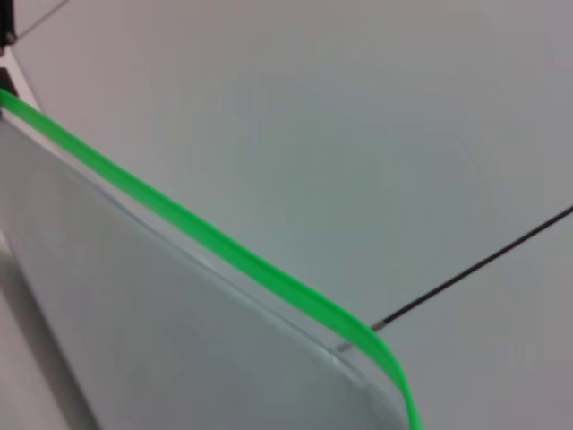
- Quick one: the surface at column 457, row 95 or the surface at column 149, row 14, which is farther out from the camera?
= surface at column 149, row 14
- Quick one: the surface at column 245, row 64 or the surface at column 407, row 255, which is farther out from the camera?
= surface at column 245, row 64
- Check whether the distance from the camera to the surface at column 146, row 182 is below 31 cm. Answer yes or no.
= No.
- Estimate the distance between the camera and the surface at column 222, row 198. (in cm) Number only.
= 44.7
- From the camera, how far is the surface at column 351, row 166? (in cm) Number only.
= 42.2
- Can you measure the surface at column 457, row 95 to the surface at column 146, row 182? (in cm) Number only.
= 26.3
